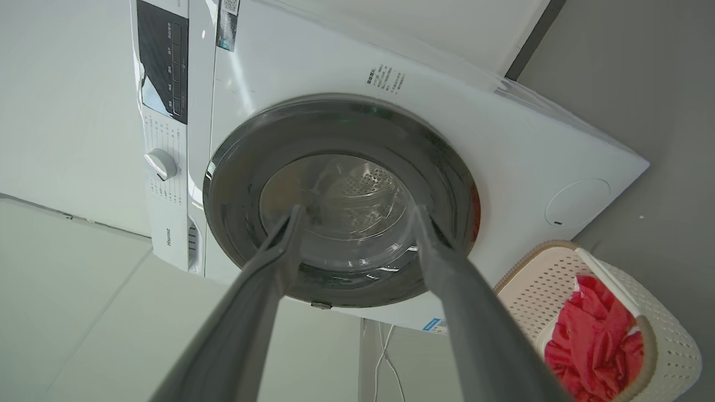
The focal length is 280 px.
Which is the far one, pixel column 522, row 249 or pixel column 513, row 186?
Pixel column 522, row 249, I'd say.
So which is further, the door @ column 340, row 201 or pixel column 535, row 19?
Pixel column 535, row 19 is the more distant one.
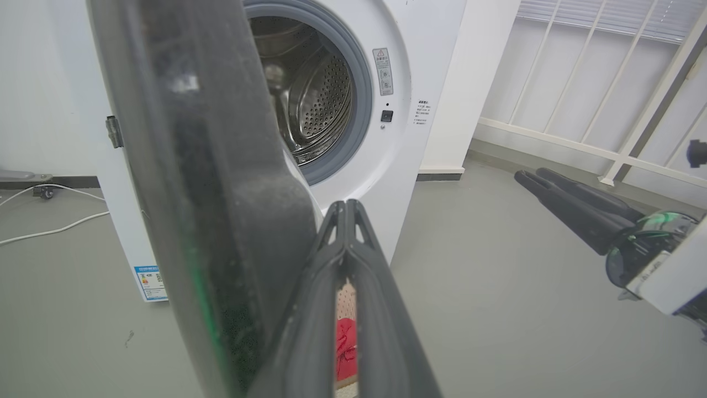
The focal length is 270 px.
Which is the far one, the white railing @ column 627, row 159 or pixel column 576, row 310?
The white railing @ column 627, row 159, I'd say.
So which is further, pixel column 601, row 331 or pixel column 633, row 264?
Pixel column 601, row 331 is the more distant one.
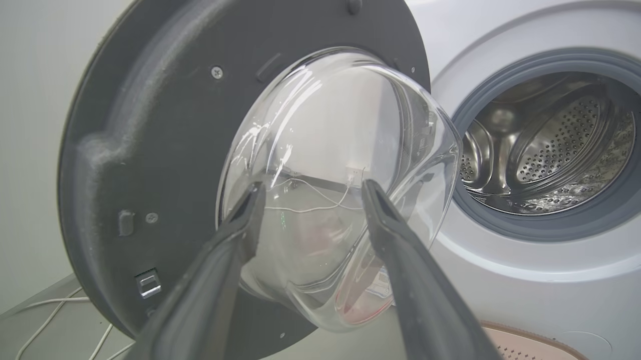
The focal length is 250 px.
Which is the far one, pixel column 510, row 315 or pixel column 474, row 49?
Pixel column 510, row 315, I'd say.
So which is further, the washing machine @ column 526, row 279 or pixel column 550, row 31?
The washing machine @ column 526, row 279 is the more distant one.
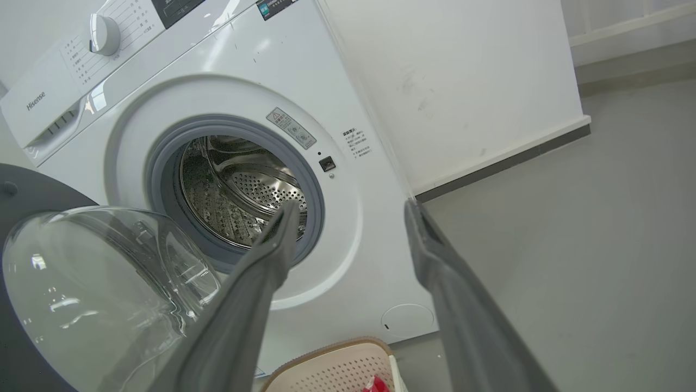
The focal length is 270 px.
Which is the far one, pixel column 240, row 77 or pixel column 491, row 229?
Pixel column 491, row 229, I'd say.
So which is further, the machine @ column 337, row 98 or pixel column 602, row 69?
Pixel column 602, row 69 is the more distant one.
